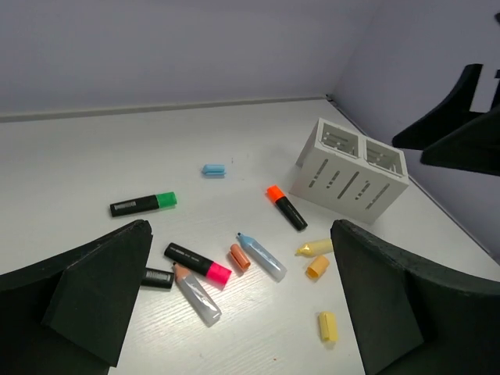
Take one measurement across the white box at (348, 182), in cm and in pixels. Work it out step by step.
Actual size: about 15.8 cm
Opposite edges: (337, 211), (367, 137)
Size in pixels = sqrt((367 - 337)^2 + (211 - 137)^2) = 80 px
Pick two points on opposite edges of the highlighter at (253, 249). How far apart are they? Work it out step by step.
Actual size: about 10.3 cm
Opposite edges: (237, 234), (284, 277)
Size in pixels = sqrt((284 - 237)^2 + (277 - 234)^2) = 64 px
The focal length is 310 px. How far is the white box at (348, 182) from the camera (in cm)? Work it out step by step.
Distance = focal length * actual size / size in pixels = 310 * 15.8 / 80 = 61.2 cm
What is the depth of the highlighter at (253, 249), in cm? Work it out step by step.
Distance = focal length * actual size / size in pixels = 310 * 10.3 / 64 = 49.9 cm
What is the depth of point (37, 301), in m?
0.074
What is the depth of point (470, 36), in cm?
67.7
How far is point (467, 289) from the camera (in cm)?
6.2
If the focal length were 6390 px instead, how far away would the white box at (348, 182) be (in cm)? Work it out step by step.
Distance = focal length * actual size / size in pixels = 6390 * 15.8 / 80 = 1262.0 cm
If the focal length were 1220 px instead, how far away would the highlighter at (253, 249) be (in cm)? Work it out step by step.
Distance = focal length * actual size / size in pixels = 1220 * 10.3 / 64 = 196.3 cm
